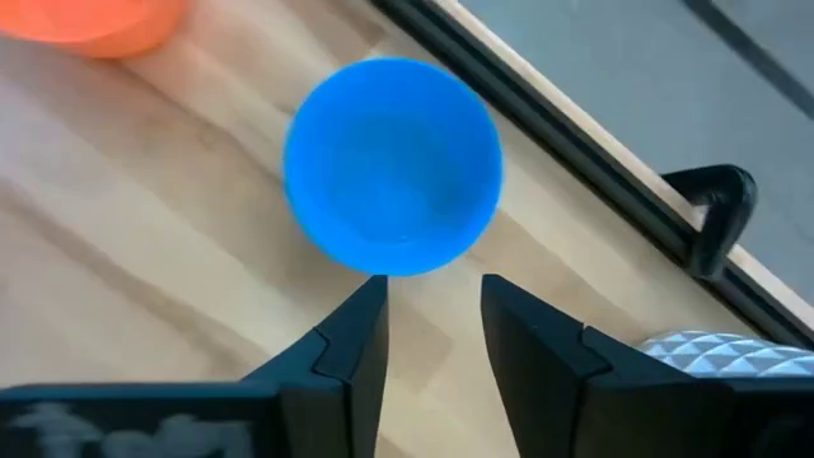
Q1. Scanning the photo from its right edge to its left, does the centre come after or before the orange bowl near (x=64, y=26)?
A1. before

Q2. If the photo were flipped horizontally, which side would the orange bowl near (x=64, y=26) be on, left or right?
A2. right

